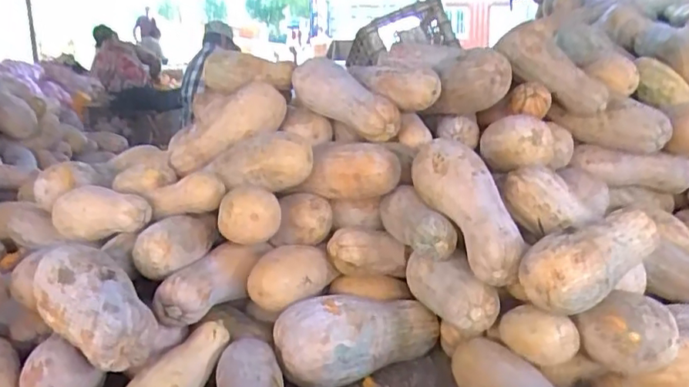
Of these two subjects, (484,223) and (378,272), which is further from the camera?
(378,272)

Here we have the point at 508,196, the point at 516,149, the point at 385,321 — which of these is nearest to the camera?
the point at 385,321

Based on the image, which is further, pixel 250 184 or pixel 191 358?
pixel 250 184

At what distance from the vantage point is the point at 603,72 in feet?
6.758

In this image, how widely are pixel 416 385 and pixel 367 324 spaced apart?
212 mm

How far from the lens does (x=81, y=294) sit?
1.171 meters

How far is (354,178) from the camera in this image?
1.559 metres

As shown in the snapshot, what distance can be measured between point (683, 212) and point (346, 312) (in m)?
1.326

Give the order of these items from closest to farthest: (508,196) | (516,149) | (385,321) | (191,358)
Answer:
(191,358) < (385,321) < (508,196) < (516,149)

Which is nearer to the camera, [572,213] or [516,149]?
[572,213]

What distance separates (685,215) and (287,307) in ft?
4.718

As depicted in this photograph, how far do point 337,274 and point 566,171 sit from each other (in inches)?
33.07

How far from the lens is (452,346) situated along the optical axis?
1.461 metres

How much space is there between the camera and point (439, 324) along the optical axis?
58.72 inches

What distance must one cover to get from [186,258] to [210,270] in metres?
0.059

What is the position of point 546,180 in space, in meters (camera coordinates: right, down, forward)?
(0.493, -0.033, 1.449)

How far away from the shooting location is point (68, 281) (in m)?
1.191

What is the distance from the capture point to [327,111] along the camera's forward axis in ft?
5.674

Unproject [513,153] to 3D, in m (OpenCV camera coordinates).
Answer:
(0.496, -0.116, 1.744)

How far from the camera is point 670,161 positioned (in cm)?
189.5

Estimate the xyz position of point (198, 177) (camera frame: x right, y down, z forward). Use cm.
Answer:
(-34.8, -3.8, 141.8)

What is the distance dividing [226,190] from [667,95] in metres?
1.524

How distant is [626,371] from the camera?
47.68 inches
